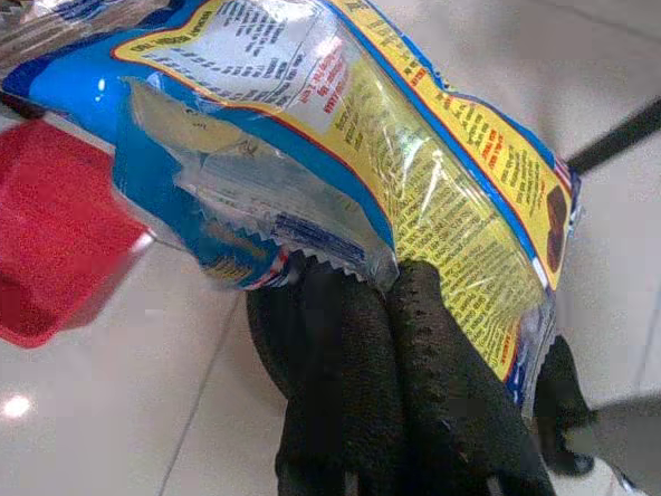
Question: camera distance: the blue-and-yellow snack wrapper at column 353, row 156 less than pixel column 145, row 247?
Answer: yes

Question: i need the depth for pixel column 398, row 198
Answer in meters. No need to be exact.
Answer: roughly 0.12 meters

Question: So how much further back is pixel column 346, row 13 than pixel column 106, row 115, then? Answer in meters. No need to be exact.
Answer: roughly 0.02 meters

Question: how far away is pixel column 404, row 350 from the camera in this shot
Answer in meters. No need to be exact.
Answer: roughly 0.07 meters

Question: If you stretched a string from the blue-and-yellow snack wrapper at column 353, row 156 straight to pixel column 34, row 315, how long would it be? Answer in meters. No need to be exact.
Answer: roughly 0.65 meters

